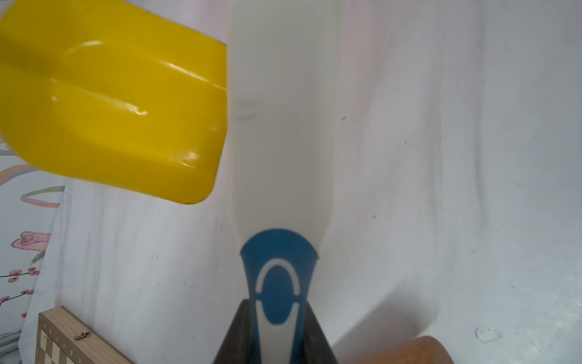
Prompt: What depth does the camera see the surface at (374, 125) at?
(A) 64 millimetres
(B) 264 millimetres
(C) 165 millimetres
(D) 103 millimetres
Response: C

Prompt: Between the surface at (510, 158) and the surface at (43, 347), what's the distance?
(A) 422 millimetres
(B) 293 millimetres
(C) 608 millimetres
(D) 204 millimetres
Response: C

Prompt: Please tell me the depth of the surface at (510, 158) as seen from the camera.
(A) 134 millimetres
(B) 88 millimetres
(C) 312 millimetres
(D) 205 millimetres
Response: A

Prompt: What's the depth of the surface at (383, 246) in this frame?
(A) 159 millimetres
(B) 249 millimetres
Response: A

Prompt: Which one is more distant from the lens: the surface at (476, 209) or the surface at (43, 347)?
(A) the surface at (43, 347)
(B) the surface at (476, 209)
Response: A

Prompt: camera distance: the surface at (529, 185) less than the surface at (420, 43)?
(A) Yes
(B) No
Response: A

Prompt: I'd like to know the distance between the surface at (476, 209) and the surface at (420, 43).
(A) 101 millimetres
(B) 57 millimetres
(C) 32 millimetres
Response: A

